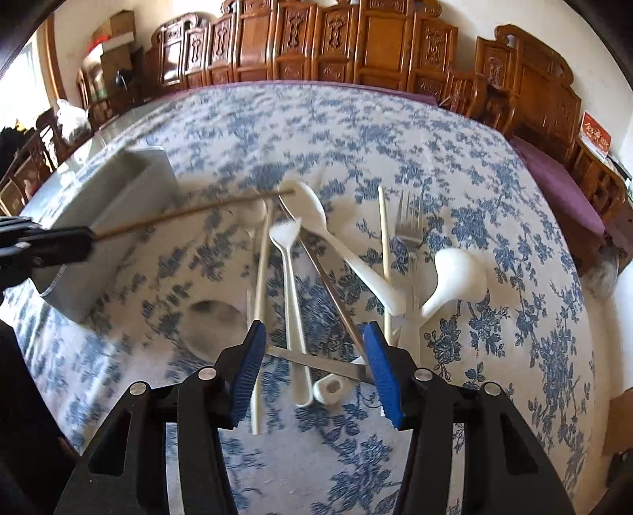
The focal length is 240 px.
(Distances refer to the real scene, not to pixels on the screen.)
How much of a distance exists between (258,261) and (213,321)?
5.9 cm

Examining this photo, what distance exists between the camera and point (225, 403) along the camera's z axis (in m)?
0.068

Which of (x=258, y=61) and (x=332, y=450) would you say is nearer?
(x=332, y=450)

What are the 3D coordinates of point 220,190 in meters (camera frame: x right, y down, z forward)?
(-0.103, -0.084, 0.244)

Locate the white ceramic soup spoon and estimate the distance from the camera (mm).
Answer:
(459, 277), 153 mm

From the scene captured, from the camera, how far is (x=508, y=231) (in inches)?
8.43

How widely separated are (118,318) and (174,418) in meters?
0.152

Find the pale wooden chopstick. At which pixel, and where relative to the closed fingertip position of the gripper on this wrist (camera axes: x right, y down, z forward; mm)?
(259, 300), offset (-40, -13, 38)

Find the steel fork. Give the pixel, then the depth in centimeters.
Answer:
[409,234], 20.6 centimeters

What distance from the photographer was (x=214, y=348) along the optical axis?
14.8cm

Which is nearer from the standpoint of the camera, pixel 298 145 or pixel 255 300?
pixel 255 300

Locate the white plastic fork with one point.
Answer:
(288, 253)

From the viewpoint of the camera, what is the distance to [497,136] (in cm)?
41.0

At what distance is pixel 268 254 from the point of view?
192 mm

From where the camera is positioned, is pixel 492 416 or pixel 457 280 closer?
pixel 492 416

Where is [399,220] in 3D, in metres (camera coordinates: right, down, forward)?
(0.079, -0.043, 0.216)

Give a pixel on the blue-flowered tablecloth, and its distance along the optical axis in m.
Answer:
(514,317), 0.154 m

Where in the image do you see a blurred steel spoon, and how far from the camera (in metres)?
(215, 324), 0.158 metres

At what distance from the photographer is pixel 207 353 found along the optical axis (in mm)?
145

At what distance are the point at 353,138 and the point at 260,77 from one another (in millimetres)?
1198

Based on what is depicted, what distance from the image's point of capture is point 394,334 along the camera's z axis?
15.0 cm

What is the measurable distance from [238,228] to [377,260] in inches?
4.85

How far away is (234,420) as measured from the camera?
6.6cm
